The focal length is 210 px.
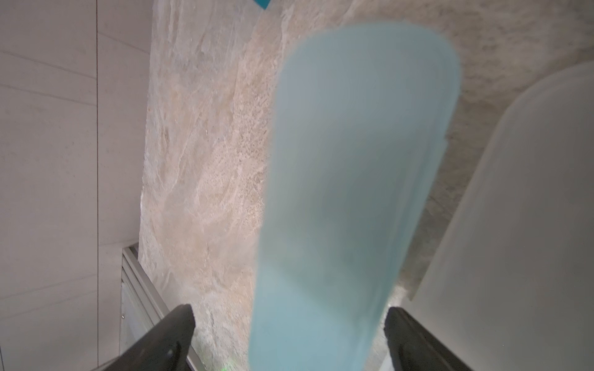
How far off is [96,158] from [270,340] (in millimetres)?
410

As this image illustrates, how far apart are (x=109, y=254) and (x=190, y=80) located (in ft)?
1.312

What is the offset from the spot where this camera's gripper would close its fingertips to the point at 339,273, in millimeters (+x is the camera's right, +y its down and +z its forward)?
(32, -5, 38)

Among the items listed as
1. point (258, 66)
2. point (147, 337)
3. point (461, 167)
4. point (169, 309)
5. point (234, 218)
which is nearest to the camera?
point (147, 337)

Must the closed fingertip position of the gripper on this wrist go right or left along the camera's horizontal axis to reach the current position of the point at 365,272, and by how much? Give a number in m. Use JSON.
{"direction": "right", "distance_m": 0.045}

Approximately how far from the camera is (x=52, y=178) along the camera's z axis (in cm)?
33.2

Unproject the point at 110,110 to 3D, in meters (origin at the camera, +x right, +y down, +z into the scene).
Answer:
(-0.303, -0.138, 0.356)

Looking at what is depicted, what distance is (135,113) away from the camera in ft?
1.249

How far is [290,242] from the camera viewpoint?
6.17 inches

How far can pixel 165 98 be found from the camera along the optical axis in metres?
0.274

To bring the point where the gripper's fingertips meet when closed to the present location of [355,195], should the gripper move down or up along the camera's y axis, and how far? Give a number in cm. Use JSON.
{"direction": "up", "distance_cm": 5.1}

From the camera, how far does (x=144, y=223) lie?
36.3 centimetres

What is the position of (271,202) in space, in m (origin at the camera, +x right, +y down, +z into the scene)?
(-0.013, 0.005, 0.167)

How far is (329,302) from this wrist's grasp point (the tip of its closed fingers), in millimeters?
54

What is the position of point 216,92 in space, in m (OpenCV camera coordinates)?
(-0.070, -0.095, 0.203)

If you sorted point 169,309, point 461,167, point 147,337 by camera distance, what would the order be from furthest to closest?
point 169,309, point 461,167, point 147,337

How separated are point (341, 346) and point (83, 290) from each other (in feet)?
1.744

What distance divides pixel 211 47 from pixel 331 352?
0.864 ft

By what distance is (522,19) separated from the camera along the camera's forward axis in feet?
0.257

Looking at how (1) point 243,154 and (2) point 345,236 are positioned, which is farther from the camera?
(1) point 243,154

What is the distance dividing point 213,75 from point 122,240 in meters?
0.413

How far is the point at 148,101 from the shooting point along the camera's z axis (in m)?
0.312

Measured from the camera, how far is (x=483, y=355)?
91 millimetres

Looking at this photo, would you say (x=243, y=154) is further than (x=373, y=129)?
Yes

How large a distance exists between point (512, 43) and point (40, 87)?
495 millimetres

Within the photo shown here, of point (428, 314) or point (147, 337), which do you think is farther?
point (428, 314)

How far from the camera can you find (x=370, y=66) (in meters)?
0.113
